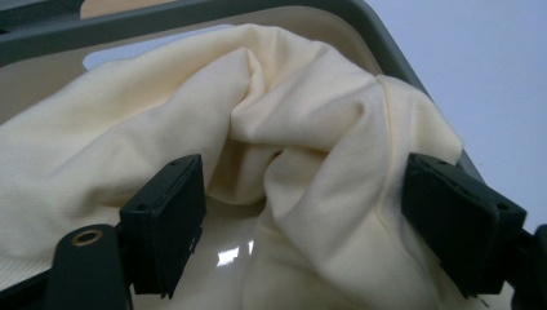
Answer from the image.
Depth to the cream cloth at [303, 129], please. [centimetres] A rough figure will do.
~9 centimetres.
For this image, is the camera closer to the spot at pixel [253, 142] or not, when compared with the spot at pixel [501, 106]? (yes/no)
Yes.
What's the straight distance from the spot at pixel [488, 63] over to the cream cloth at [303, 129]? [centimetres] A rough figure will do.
~22 centimetres.
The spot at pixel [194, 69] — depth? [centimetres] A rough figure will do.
~12 centimetres.
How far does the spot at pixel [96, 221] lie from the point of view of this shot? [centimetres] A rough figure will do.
~9 centimetres.
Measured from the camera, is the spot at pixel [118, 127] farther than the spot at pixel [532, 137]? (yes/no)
No.
